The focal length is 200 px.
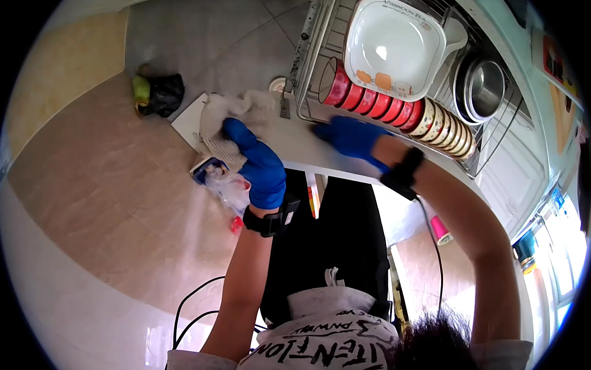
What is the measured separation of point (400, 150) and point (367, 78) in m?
0.169

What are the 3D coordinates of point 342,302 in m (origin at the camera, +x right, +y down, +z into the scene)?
(0.084, 0.207, 0.296)

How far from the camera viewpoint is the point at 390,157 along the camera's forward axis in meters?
0.226

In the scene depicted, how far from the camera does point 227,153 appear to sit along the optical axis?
18.0cm

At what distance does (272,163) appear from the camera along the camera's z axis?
21.6cm

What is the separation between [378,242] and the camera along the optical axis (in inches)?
16.44

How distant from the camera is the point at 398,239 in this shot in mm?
1944

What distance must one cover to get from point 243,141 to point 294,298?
28.5 cm

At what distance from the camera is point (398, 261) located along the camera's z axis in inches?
74.20

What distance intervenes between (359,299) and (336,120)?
0.327m

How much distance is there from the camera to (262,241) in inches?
10.68

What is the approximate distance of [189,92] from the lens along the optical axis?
79.3 centimetres

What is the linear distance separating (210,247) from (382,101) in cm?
91.3

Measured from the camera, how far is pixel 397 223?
1.837 meters

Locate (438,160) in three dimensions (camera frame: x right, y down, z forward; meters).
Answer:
(0.437, -0.076, 0.481)

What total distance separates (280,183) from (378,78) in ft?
0.877

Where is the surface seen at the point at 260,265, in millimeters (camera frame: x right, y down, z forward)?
(-53, 121, 274)
